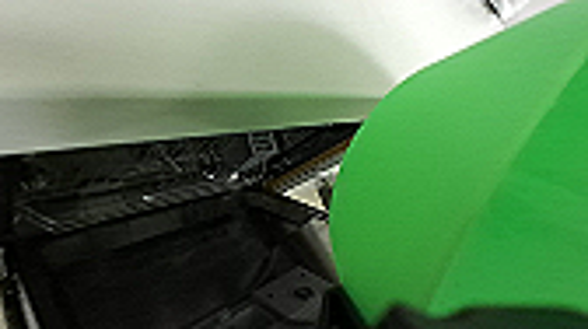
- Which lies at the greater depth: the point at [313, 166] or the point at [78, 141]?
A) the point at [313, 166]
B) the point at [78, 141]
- A)
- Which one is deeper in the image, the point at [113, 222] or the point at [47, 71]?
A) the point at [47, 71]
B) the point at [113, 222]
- B)
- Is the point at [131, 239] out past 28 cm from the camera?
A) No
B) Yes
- B)
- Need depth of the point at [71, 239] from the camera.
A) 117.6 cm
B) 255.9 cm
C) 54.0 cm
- C)
